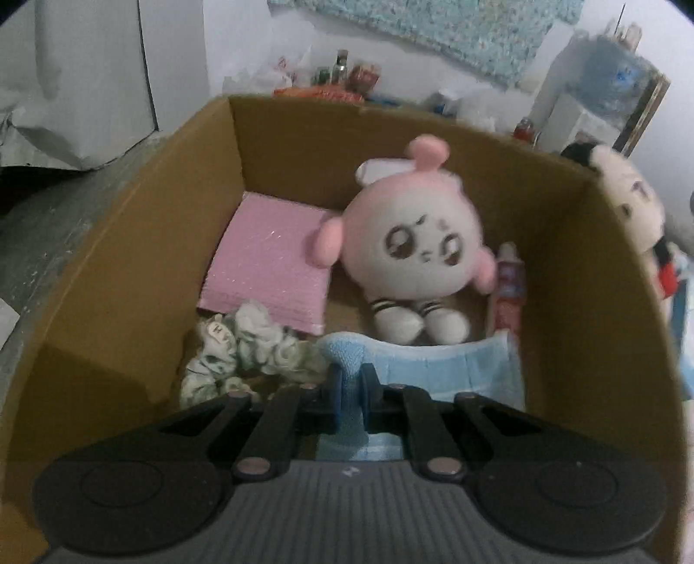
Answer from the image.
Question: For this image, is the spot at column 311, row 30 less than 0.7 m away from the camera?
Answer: nope

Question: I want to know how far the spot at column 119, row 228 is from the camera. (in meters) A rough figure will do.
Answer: approximately 0.12 m

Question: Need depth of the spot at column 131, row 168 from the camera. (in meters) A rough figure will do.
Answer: approximately 0.90 m

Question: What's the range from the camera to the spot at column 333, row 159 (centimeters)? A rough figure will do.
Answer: approximately 22 cm

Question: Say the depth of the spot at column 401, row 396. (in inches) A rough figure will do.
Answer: approximately 4 in

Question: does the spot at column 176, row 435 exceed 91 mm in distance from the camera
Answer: nope

